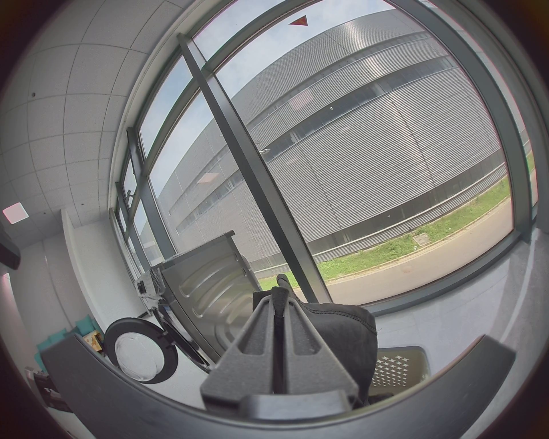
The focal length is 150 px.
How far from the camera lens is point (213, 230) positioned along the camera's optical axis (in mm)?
1151

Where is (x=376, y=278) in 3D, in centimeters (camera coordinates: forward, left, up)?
(70.6, -57.7, -33.5)

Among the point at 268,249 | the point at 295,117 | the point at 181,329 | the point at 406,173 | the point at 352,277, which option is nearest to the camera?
the point at 181,329

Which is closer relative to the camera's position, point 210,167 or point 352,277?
point 352,277

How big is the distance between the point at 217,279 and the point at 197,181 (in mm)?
890

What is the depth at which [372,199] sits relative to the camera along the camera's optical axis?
0.626 m

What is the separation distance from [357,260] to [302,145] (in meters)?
0.671

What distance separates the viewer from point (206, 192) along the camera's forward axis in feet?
3.576

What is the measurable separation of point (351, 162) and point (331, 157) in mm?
96

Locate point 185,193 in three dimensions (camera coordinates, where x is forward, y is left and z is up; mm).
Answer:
(1223, 808, 236)

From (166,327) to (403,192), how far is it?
4.496ft

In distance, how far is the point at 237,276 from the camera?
0.618 metres

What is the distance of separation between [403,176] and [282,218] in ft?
2.061

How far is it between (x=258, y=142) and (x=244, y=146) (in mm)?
100

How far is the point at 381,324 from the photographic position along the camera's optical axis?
607mm

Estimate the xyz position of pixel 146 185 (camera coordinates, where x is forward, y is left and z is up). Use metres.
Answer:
(1.499, 1.627, 0.434)

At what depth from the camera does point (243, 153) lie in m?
0.705

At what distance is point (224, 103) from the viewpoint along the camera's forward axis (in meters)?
0.726

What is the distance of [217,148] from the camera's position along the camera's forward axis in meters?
0.941

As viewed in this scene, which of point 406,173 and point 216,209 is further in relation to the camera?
point 216,209

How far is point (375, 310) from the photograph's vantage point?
684 millimetres

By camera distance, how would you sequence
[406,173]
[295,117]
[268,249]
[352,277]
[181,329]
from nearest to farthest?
[181,329]
[406,173]
[295,117]
[352,277]
[268,249]

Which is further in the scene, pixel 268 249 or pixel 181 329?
pixel 268 249
